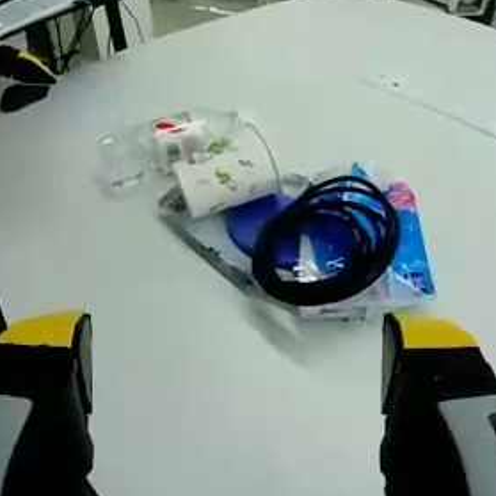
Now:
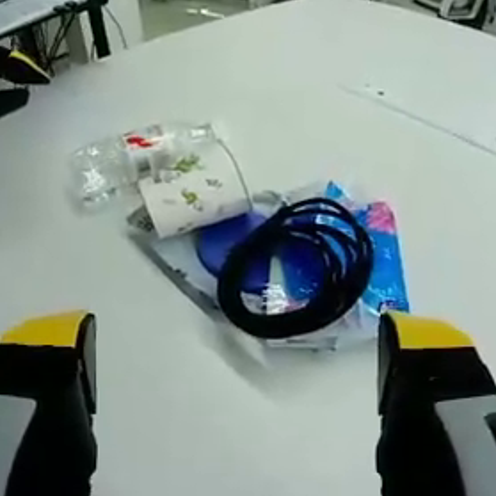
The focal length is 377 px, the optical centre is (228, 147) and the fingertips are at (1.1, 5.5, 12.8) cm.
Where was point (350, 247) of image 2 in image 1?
[378, 222]
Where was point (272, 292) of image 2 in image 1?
[303, 267]
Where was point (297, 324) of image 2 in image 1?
[329, 294]
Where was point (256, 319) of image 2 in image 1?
[292, 288]
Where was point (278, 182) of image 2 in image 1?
[303, 166]
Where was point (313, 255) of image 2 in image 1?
[343, 230]
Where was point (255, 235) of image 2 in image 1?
[284, 214]
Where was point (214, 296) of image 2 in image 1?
[248, 271]
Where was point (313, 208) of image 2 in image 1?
[340, 186]
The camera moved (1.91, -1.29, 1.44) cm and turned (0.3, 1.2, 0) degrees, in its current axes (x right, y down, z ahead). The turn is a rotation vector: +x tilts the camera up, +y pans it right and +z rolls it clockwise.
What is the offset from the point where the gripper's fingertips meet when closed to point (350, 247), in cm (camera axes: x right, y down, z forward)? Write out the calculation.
Match in image 1: (378, 222)
Lens distortion: noticeable, but triangulation still works here
Without the rotation = (378, 222) rotated by (-0.3, -1.2, 0) degrees = (369, 223)
Shift in y = 223 - 247 = -24 px
Pixels from centre = 223 - 147 = 76 px
Depth = (focal length · move down - pixels from centre · move ahead) / shift = (377 · (-1.29) - 76 · 1.44) / (-24) = (-486.33 - 109.44) / (-24) = -595.77 / (-24) = 24.8 cm
Right of the camera ≈ 8.6 cm
Down from the camera ≈ 7.0 cm
Offset = (right, down, depth) - fingertips = (8.6, 7.0, 24.8) - (1.1, 5.5, 12.8) = (7.5, 1.5, 12.0) cm
Between the fingers? no
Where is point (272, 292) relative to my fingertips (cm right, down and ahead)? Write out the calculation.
Match in image 1: (303, 267)
Lens distortion: small
Without the rotation = (303, 267) rotated by (-0.3, -1.2, 0) degrees = (295, 269)
Shift in x = 295 - 272 = 23 px
Pixels from centre = 295 - 228 = 67 px
Depth = (focal length · move right - pixels from centre · move ahead) / shift = (377 · 1.91 - 67 · 1.44) / 23 = (720.07 - 96.48) / 23 = 623.59 / 23 = 27.1 cm
Right of the camera ≈ 3.4 cm
Down from the camera ≈ 11.1 cm
Offset = (right, down, depth) - fingertips = (3.4, 11.1, 27.1) - (1.1, 5.5, 12.8) = (2.3, 5.6, 14.3) cm
Between the fingers? no
